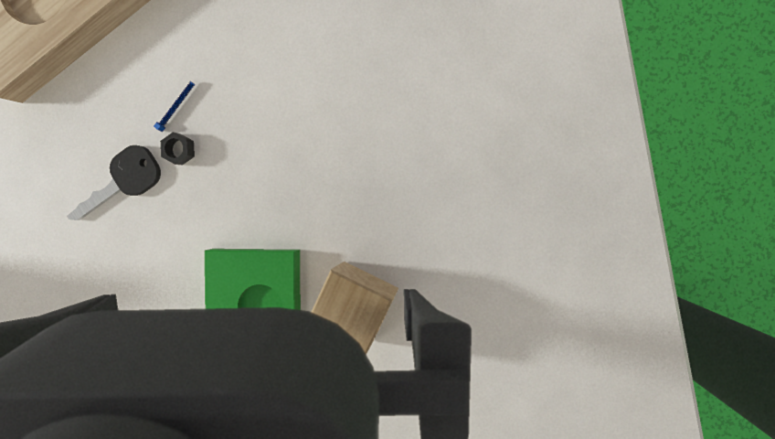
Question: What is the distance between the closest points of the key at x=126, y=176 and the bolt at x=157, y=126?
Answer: Around 1.1 centimetres.

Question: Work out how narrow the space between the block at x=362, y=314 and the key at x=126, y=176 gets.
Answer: Around 9.6 centimetres.

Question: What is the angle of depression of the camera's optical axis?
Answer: Around 83 deg.

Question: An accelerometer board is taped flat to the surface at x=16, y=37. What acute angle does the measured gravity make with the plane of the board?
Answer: Around 90 deg.

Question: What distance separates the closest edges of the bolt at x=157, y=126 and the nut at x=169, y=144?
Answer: Around 0.5 centimetres.

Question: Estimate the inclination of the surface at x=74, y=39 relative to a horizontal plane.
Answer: Around 89 deg.

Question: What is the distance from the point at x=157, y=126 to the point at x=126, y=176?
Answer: Around 2.8 centimetres.

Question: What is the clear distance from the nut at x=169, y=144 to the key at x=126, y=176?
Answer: Around 0.6 centimetres.

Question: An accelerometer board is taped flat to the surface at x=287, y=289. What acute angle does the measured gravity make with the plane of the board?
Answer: Around 90 deg.

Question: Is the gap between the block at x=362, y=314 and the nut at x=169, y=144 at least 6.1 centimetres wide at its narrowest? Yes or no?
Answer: Yes.

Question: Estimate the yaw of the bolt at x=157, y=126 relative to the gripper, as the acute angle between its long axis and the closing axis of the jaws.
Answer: Around 49 deg.

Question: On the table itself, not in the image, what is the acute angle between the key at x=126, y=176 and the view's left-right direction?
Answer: Around 33 deg.

